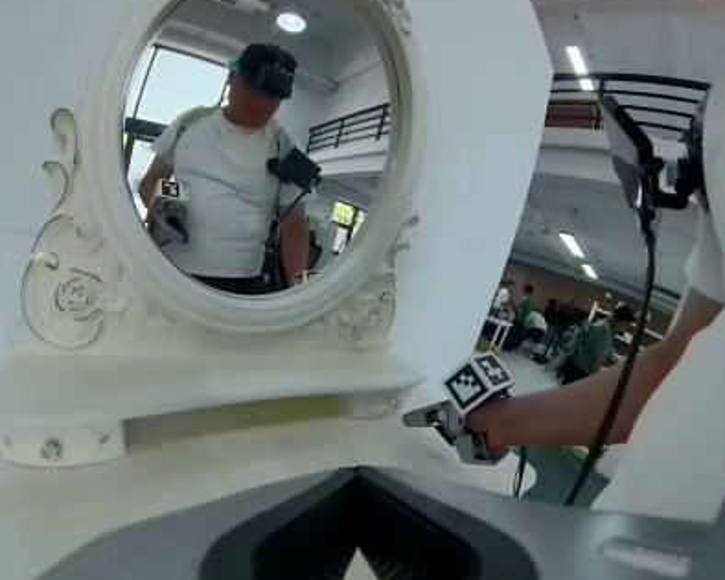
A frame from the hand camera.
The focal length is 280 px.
Depth-wise, of the spot at pixel (508,223) and the spot at pixel (194,343), the nearer is the spot at pixel (194,343).
The z-distance from the camera to the spot at pixel (223,297) is 40.0 cm.
The straight-line distance between the spot at pixel (262,315) and the spot at pixel (223,297) is 6.8 cm.
